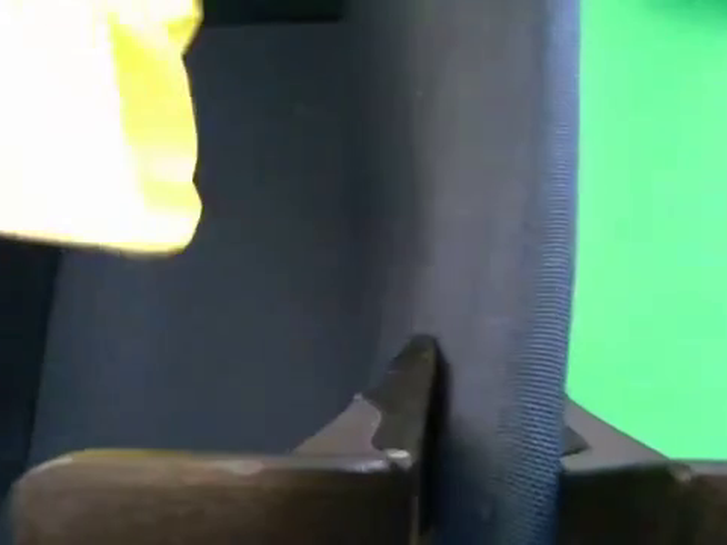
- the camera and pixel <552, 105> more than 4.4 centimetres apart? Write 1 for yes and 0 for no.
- 1
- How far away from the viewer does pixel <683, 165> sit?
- around 28.0 centimetres
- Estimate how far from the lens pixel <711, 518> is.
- around 3.3 centimetres
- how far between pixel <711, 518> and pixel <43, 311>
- around 29.1 centimetres
